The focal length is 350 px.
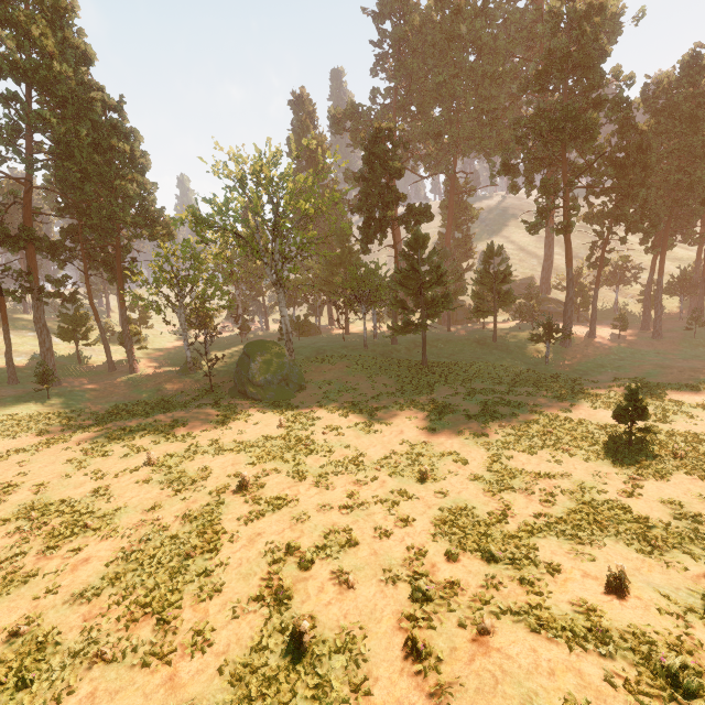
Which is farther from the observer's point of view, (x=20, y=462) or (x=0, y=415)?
(x=0, y=415)

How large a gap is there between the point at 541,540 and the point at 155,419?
1027 inches

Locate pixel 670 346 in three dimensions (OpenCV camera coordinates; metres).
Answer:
(37.22, -0.71, 41.28)

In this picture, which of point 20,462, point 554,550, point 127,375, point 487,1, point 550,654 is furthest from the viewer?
point 487,1

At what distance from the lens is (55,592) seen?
1138 centimetres

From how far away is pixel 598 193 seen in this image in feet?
130

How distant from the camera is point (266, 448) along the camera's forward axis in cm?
2144

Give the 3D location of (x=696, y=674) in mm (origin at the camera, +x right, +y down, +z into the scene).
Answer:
(7378, 6905, 7555)

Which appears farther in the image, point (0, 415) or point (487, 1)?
point (487, 1)

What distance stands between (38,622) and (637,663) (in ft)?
51.5

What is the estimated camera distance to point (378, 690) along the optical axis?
26.9ft

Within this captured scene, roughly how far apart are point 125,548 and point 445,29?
6669 centimetres

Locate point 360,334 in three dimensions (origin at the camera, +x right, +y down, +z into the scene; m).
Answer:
(1.26, -2.77, 53.81)

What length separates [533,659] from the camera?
7816 mm

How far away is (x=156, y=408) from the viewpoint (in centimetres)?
3138

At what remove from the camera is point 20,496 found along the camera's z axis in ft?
55.7

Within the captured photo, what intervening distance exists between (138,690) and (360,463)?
12.8 m

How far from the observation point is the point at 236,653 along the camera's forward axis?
9320 mm

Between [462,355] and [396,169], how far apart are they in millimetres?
21517

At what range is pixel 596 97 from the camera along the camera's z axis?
35.2 m

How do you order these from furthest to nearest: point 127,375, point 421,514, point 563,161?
point 127,375, point 563,161, point 421,514

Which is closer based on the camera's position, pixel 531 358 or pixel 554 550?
pixel 554 550

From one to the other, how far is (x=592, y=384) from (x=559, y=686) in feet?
95.4
